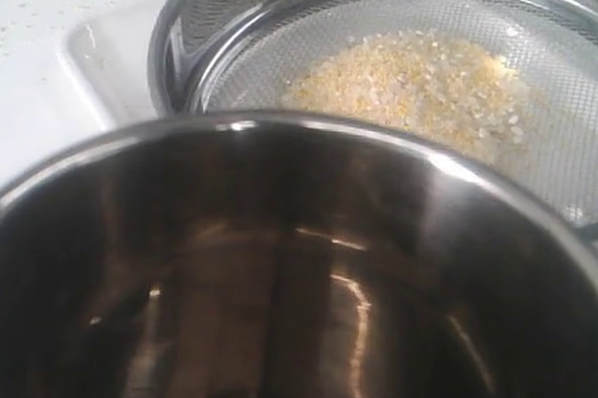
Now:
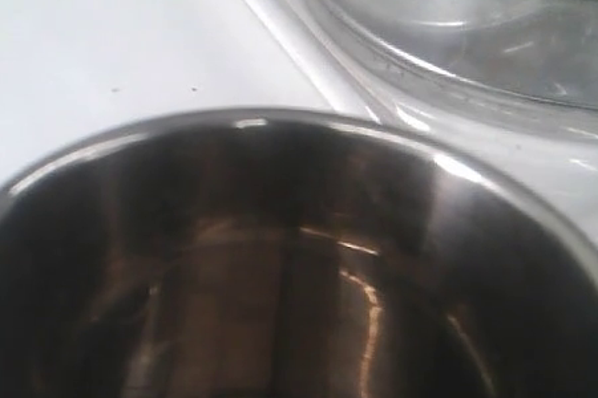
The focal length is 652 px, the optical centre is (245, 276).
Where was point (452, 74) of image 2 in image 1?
hidden
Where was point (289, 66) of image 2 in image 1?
hidden
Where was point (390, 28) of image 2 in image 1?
hidden
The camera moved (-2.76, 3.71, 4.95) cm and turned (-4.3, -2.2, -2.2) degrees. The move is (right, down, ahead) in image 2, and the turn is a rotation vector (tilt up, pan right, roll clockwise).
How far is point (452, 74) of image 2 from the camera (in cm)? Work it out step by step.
Match in image 1: hidden, so can't triangulate
Estimated depth ≈ 17.9 cm
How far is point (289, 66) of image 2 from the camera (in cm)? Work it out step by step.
Match in image 1: hidden, so can't triangulate
Estimated depth ≈ 20.6 cm
